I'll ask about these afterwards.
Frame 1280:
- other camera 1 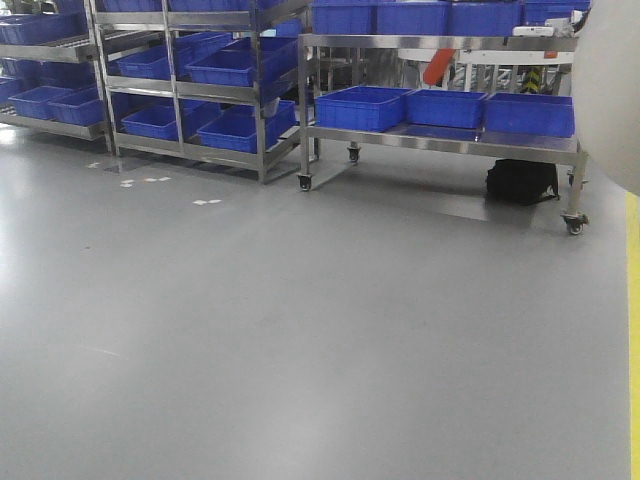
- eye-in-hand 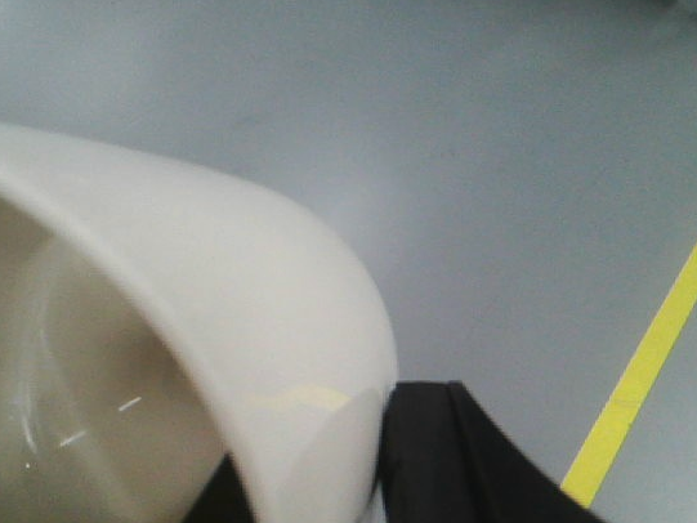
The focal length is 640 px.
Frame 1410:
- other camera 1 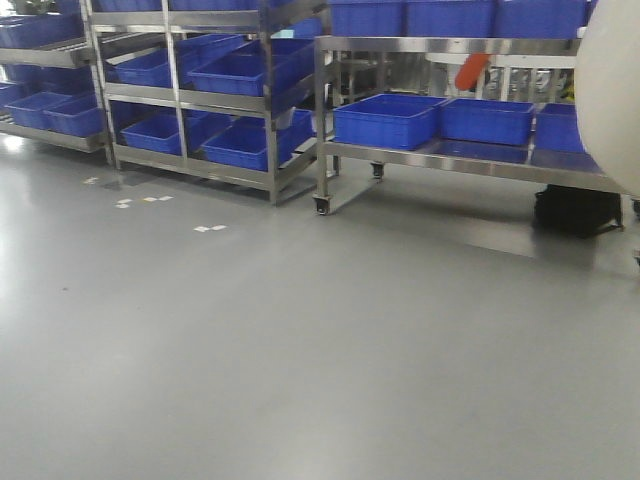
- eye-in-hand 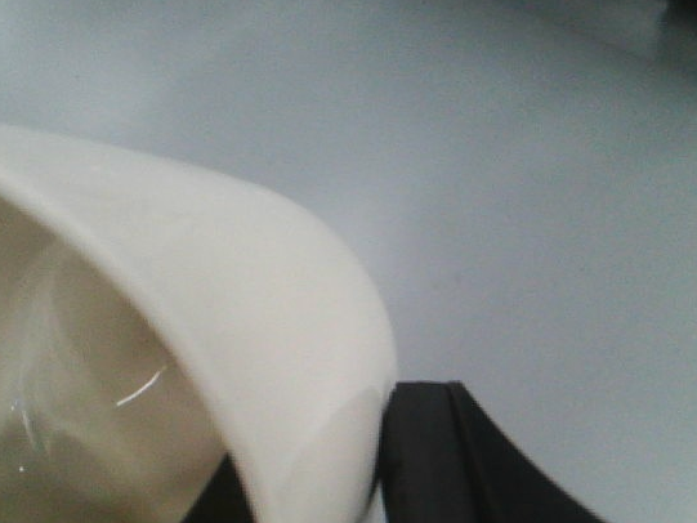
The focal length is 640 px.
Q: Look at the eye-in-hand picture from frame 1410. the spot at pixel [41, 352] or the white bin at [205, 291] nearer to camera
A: the white bin at [205, 291]
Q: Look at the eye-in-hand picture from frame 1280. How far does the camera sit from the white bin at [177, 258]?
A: 0.4 ft
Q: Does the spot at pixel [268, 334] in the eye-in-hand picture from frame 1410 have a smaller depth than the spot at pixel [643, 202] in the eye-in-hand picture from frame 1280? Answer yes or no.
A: yes
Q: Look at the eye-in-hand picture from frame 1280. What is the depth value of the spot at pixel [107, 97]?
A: 5.4 ft
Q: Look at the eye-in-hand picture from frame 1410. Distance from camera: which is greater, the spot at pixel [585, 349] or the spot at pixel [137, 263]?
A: the spot at pixel [585, 349]
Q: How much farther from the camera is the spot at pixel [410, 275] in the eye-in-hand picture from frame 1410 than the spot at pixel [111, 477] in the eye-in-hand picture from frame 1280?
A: 3.7 ft
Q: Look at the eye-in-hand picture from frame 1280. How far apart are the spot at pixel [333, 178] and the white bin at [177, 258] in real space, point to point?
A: 4.6 ft
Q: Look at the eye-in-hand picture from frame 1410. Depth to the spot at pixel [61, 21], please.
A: 5.9 ft
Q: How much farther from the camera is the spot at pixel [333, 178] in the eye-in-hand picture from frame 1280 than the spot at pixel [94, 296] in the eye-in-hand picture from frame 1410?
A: 4.3 ft
